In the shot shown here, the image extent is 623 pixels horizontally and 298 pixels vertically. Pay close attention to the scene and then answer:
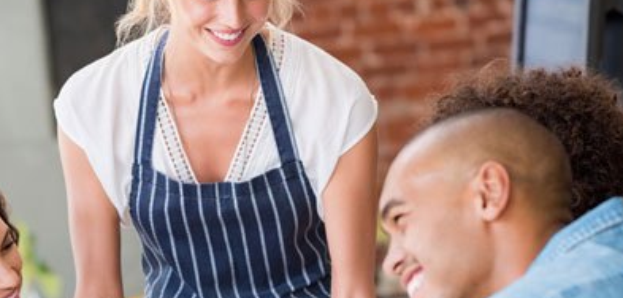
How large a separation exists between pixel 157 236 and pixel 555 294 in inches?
43.4

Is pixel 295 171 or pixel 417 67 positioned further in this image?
pixel 417 67

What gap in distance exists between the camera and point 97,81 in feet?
7.45

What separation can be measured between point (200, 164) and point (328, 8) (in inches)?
170

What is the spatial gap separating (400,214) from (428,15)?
5.29 m

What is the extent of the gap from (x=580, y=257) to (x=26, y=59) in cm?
591

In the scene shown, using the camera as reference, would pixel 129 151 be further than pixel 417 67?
No

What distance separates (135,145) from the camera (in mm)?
2261

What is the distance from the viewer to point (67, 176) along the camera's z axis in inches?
90.2

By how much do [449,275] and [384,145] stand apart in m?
5.25

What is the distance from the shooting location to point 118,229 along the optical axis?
2.32 m

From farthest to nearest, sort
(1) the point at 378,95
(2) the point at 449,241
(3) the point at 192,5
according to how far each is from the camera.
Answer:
1. (1) the point at 378,95
2. (3) the point at 192,5
3. (2) the point at 449,241

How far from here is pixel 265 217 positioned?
2.26m

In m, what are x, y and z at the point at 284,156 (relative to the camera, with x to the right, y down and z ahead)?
(-0.04, 0.01, 2.24)

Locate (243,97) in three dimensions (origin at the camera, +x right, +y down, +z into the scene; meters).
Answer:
(-0.10, -0.07, 2.29)

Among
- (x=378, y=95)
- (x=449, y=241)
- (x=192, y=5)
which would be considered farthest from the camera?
(x=378, y=95)

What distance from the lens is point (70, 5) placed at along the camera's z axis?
7.03 metres

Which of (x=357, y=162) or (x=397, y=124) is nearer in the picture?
(x=357, y=162)

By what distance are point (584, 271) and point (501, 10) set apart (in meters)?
5.53

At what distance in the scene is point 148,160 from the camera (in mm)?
2258

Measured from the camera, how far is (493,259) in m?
1.39

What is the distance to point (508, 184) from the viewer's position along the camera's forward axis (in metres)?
1.37

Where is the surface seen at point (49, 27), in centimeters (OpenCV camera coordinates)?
(-117, -55, 703)
